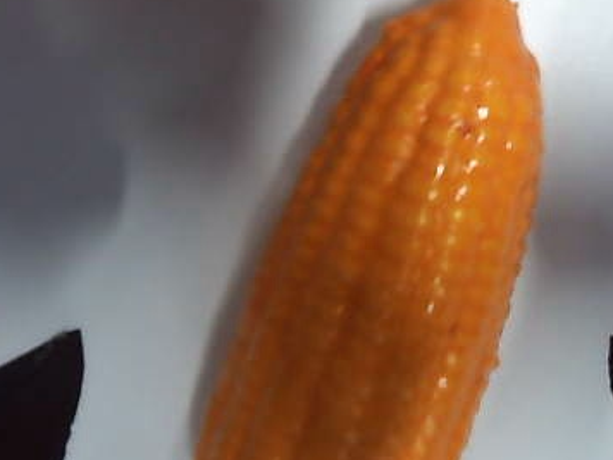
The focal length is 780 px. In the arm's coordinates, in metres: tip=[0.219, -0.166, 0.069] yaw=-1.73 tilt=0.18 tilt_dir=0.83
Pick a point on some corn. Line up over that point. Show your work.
Corn: at (374, 314)
Spot straight below the gripper: (359, 327)
Error right in the image ~ 0.003 m
Error up in the image ~ 0.002 m
Image right, in the arm's axes = (cos(yaw), sin(yaw)) = (cos(-1.73), sin(-1.73)) = (-0.159, -0.987)
Image up, in the arm's axes = (-sin(yaw), cos(yaw)) = (0.987, -0.159)
Move = error right * image right + error up * image up = 0.003 * (-0.159, -0.987) + 0.002 * (0.987, -0.159) = (0.001, -0.003) m
Target = tip + move = (0.219, -0.166) + (0.001, -0.003) = (0.220, -0.169) m
Distance to move = sqrt(0.001**2 + (-0.003)**2) = 0.003 m
Lined up to begin with (within 0.02 m)? 0.003 < 0.02, so yes
